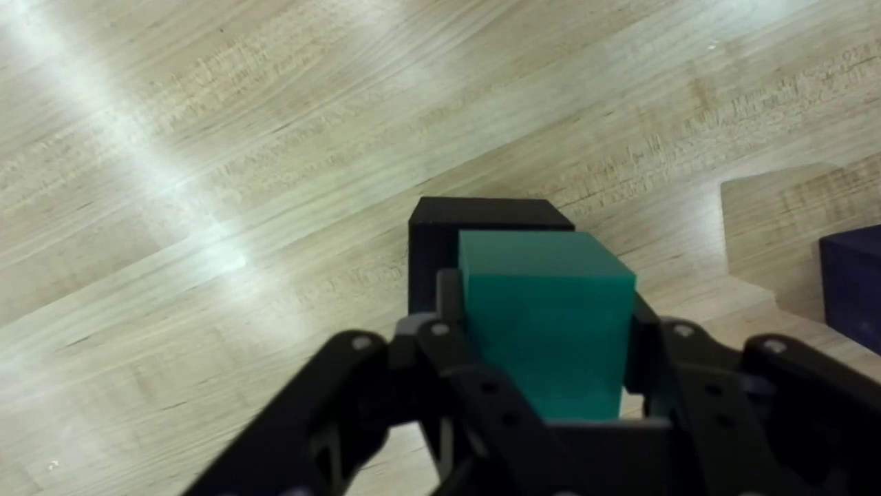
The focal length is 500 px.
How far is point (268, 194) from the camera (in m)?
0.271
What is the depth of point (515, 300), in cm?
13.8
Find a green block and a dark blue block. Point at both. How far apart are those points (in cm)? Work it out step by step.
Green block: at (544, 337), depth ~ 14.0 cm
Dark blue block: at (857, 282), depth ~ 23.5 cm
Difference in the image plane ~ 16.5 cm
Depth difference = 23.5 - 14.0 = 9.5 cm
Straight-line distance = sqrt(difference in the image plane**2 + depth difference**2) = sqrt(16.5**2 + 9.5**2) = 19.0 cm
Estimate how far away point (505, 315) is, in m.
0.139
